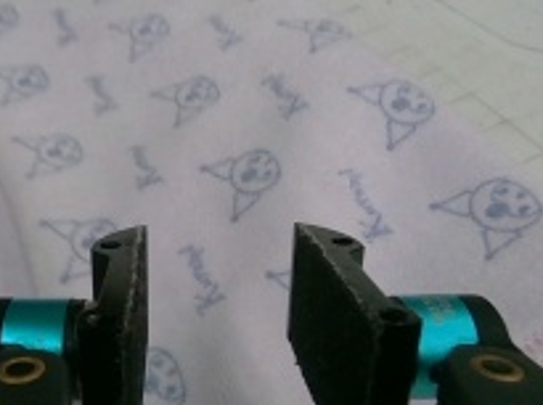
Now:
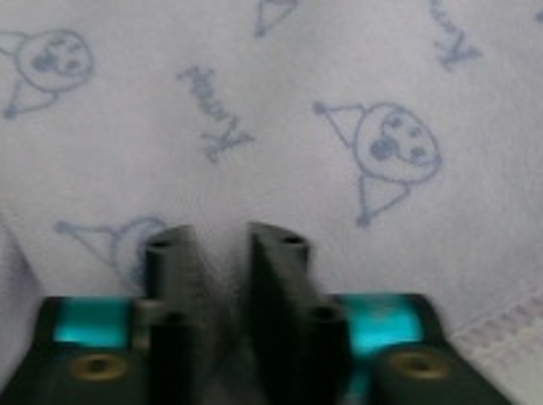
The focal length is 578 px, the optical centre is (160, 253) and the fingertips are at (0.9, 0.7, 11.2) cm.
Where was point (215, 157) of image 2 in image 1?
[202, 312]
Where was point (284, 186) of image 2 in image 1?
[246, 332]
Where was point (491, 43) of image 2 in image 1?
[399, 223]
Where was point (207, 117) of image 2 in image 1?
[198, 283]
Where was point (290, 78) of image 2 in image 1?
[252, 254]
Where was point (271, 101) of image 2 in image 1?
[239, 272]
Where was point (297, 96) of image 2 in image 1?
[256, 267]
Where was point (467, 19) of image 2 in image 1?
[383, 205]
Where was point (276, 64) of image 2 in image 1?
[244, 243]
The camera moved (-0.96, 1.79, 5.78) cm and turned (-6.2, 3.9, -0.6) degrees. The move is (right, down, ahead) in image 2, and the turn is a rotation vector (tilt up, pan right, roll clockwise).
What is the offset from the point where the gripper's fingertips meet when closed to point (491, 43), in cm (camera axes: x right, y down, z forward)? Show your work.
In image 1: (399, 223)
Lens distortion: small
With the camera's turn undone = (399, 223) rotated by (6.2, -3.9, 0.6) degrees = (357, 164)
Shift in x = 357 − 491 = -134 px
Pixels from centre = 357 − 160 = 197 px
Depth = (focal length × move right − pixels from centre × move ahead) ÷ shift = (578 × (-0.96) − 197 × 5.78) ÷ (-134) = (-554.88 − 1138.66) ÷ (-134) = -1693.54 ÷ (-134) = 12.6 cm
Right of the camera = (x − centre x) × depth ÷ focal length = (491 − 160) × 12.6 ÷ 578 = 7.2 cm
Down from the camera = (y − centre y) × depth ÷ focal length = (43 − 253) × 12.6 ÷ 578 = -4.6 cm
From the fingertips = (right, down, depth) − fingertips = (7.2, -4.6, 12.6) − (0.9, 0.7, 11.2) = (6.3, -5.3, 1.4) cm
Is that point where the fingertips would close? no
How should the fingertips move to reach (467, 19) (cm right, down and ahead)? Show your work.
In image 1: (383, 205)
Lens distortion: small
With the camera's turn undone = (383, 205) rotated by (6.2, -3.9, 0.6) degrees = (343, 145)
Shift in y = 145 − 19 = 126 px
Pixels from centre = 145 − 253 = -108 px
Depth = (focal length × move down − pixels from centre × move ahead) ÷ shift = (578 × 1.79 − (-108) × 5.78) ÷ 126 = (1034.62 − (-624.24)) ÷ 126 = 1658.86 ÷ 126 = 13.2 cm
Right of the camera = (x − centre x) × depth ÷ focal length = (467 − 160) × 13.2 ÷ 578 = 7.0 cm
Down from the camera = (y − centre y) × depth ÷ focal length = (19 − 253) × 13.2 ÷ 578 = -5.3 cm
From the fingertips = (right, down, depth) − fingertips = (7.0, -5.3, 13.2) − (0.9, 0.7, 11.2) = (6.1, -6.0, 2.0) cm
Is that point where the fingertips would close? no
